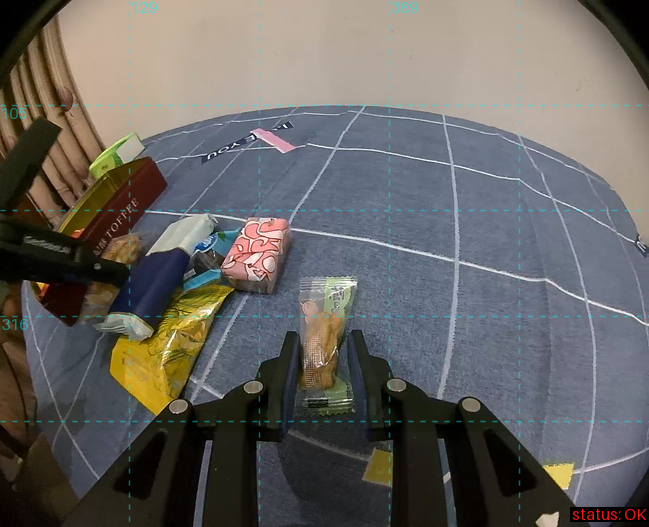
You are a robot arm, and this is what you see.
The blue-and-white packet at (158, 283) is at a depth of 13.8cm.
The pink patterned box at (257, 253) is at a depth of 14.5cm.
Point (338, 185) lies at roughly 21.0cm from the camera.
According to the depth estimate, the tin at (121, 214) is 22.0cm from the camera.
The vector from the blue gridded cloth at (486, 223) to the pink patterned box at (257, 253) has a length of 17.1cm.
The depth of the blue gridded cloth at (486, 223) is 16.4cm.
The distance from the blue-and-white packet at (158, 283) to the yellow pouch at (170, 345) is 4.3cm.
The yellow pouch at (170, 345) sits 12.2cm from the camera.
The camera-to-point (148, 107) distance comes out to 45.4cm.
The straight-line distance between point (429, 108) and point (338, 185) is 25.1cm.
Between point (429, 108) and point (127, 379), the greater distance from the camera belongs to point (429, 108).
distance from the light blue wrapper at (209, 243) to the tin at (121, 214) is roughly 18.7cm
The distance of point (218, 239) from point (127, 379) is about 11.7cm.
